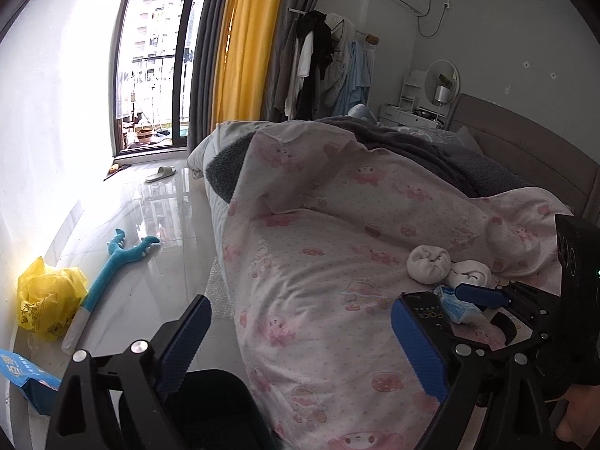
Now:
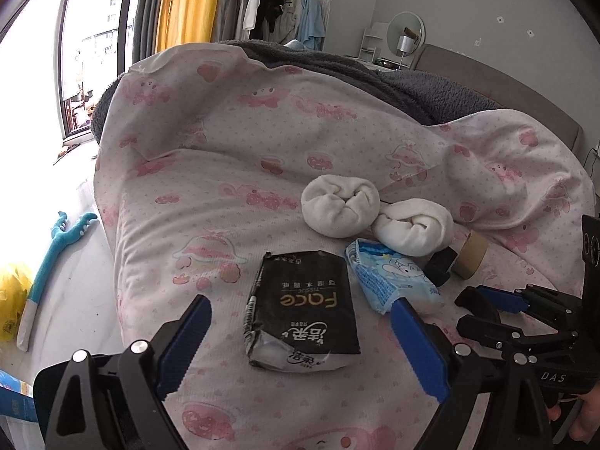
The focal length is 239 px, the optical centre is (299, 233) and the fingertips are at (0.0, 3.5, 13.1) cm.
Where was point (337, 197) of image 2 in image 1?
[429, 260]
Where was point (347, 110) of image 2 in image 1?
[426, 193]
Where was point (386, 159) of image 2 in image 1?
[450, 230]
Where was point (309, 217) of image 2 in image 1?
[413, 271]
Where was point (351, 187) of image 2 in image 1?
[436, 253]
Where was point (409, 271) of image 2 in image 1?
[467, 302]
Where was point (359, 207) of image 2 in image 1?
[442, 266]
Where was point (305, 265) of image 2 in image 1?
[422, 298]
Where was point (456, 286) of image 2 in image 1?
[491, 313]
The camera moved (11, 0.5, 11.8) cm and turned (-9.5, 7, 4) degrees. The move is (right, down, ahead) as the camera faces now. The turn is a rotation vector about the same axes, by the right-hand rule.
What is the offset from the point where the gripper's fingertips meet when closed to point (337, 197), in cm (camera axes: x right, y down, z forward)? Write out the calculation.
Same point in image 1: (429, 260)
Lens distortion: too large to triangulate
Depth by eye ≈ 18.6 cm
Right of the camera = (x - centre x) · depth / focal length = (337 - 299) · 18.6 / 239 = 3.0 cm
Down from the camera = (y - centre y) · depth / focal length = (197 - 233) · 18.6 / 239 = -2.8 cm
Offset = (right, down, depth) - fingertips = (3.0, -2.8, 18.6) - (0.0, 3.5, 13.1) = (3.0, -6.3, 5.5) cm
Between the fingers? no
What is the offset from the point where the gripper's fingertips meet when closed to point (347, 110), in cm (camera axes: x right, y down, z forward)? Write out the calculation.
Same point in image 1: (426, 193)
Lens distortion: too large to triangulate
Depth by eye ≈ 26.6 cm
Right of the camera ≈ 6.0 cm
Down from the camera ≈ -15.3 cm
Offset = (right, down, depth) - fingertips = (6.0, -15.3, 26.6) - (0.0, 3.5, 13.1) = (6.0, -18.8, 13.5) cm
Between the fingers? no
